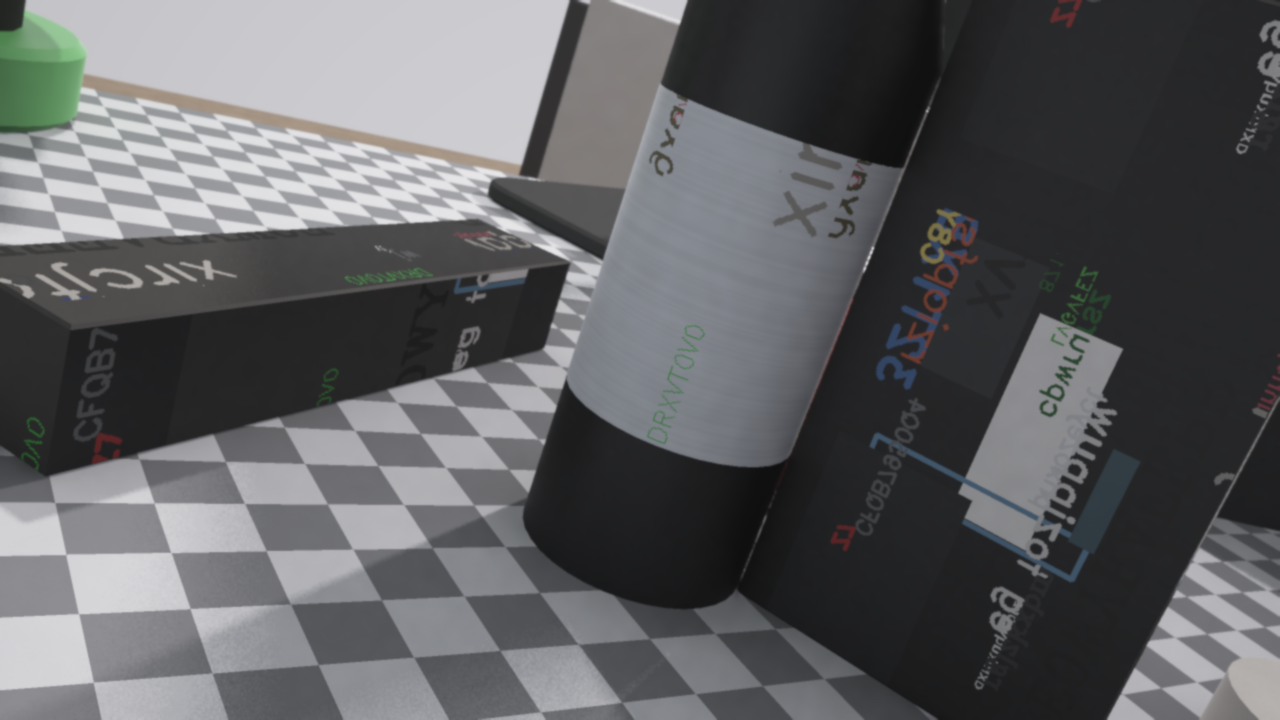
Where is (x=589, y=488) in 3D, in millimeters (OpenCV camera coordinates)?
(-12, 31, 268)

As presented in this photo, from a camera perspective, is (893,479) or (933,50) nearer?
(933,50)

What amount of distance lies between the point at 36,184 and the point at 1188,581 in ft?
1.455

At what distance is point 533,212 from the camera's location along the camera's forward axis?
603 millimetres

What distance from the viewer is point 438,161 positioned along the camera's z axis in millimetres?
678

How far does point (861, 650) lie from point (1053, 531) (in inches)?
2.22

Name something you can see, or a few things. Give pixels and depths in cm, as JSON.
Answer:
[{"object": "box", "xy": [249, 327], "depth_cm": 27.6}]

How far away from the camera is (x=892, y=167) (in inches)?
9.85

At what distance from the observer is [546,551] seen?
0.913 ft

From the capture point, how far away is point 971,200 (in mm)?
250

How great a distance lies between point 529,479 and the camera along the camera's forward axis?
0.316 meters

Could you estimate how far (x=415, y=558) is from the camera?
0.259m

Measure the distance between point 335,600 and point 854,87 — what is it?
15.1cm

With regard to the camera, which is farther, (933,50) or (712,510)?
(712,510)

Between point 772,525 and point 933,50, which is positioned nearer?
point 933,50

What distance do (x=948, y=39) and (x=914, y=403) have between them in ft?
1.974

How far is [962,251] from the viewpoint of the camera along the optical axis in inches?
9.92

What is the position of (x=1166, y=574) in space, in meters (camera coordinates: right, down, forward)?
(0.109, 0.045, 0.235)
